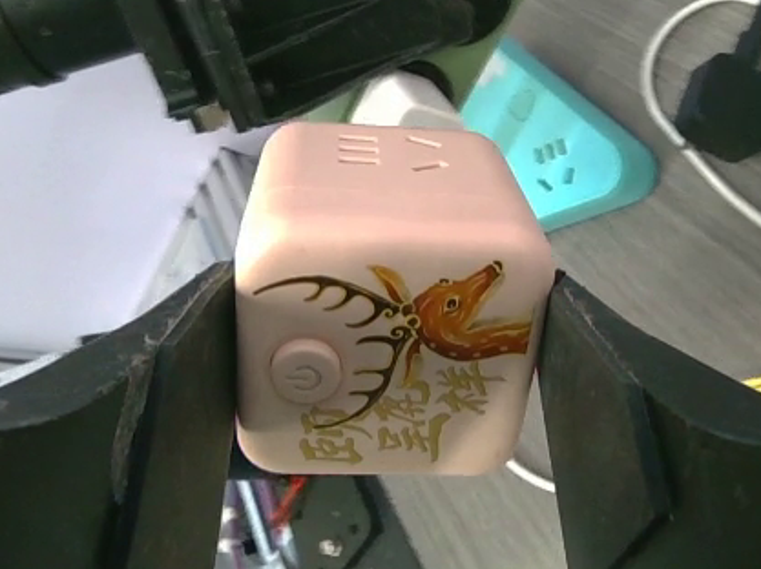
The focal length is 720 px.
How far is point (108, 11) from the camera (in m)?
0.204
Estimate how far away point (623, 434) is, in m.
0.033
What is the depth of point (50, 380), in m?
0.081
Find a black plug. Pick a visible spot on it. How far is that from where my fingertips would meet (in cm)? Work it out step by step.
Where the fingertips would meet: pixel (394, 284), depth ≈ 14.9 cm
Black plug: pixel (730, 103), depth ≈ 28.5 cm
Ahead = object depth − fingertip depth = 28.5 − 14.9 = 13.6 cm
Right of the fingertips ≈ 13.2 cm
Down from the fingertips ≈ -5.6 cm
Straight-line distance = √(ahead² + right² + down²) = √(13.6² + 13.2² + (-5.6)²) = 19.8 cm
